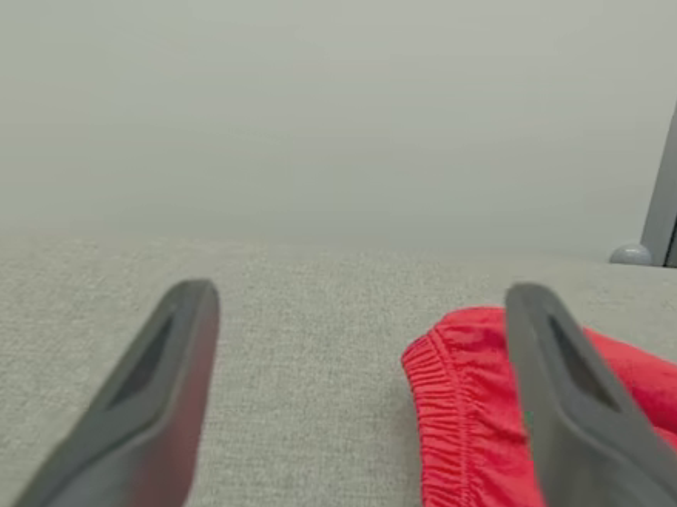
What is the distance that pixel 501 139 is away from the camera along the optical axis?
2.289 ft

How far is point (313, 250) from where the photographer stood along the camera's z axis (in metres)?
0.444

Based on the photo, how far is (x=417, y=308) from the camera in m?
0.378

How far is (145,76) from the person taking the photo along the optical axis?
70.6 centimetres

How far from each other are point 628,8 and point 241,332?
1.544 feet

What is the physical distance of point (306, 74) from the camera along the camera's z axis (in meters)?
0.690

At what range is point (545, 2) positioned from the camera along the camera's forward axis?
63.6cm

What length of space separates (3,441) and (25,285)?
13.2cm

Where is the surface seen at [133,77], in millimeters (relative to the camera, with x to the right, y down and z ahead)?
(-187, -163, 709)

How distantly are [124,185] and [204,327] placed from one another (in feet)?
2.289

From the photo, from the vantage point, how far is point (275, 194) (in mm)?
750

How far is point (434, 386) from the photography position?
0.899ft

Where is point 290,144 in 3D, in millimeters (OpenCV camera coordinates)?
(-43, -105, 724)

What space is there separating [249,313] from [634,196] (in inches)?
18.83

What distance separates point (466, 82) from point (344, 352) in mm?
405

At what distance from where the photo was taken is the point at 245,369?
1.077 feet

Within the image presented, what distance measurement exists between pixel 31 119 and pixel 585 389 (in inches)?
29.19

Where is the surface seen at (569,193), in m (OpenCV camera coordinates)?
(0.224, -0.059, 0.716)
